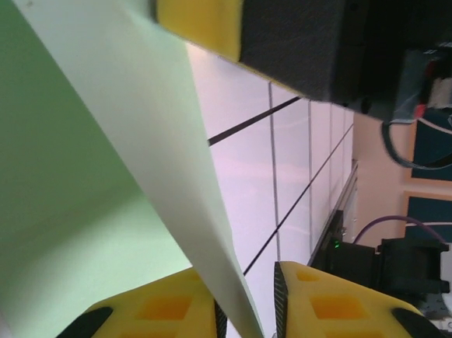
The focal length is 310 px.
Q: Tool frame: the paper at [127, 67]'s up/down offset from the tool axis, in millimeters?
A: 54 millimeters up in the tool frame.
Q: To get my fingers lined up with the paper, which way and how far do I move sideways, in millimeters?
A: It comes to 44 millimeters to the left.
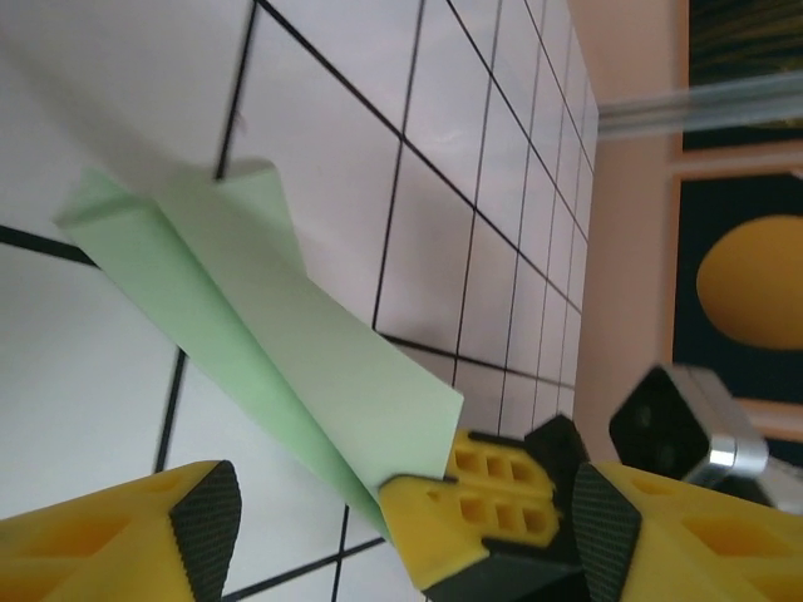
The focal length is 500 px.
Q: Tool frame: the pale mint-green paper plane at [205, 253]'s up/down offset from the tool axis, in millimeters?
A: 20 millimeters up in the tool frame.
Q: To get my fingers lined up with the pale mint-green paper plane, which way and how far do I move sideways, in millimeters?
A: It comes to 59 millimeters to the left.
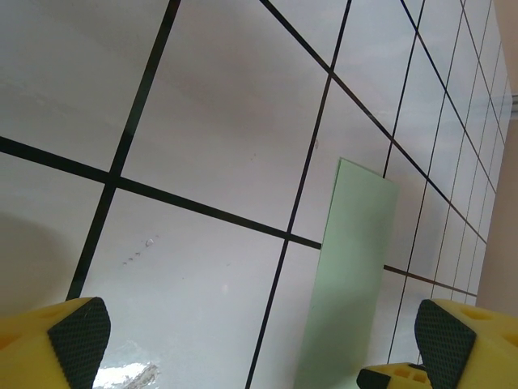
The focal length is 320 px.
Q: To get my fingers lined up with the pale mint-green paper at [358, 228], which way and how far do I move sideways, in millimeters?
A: It comes to 72 millimeters to the right.
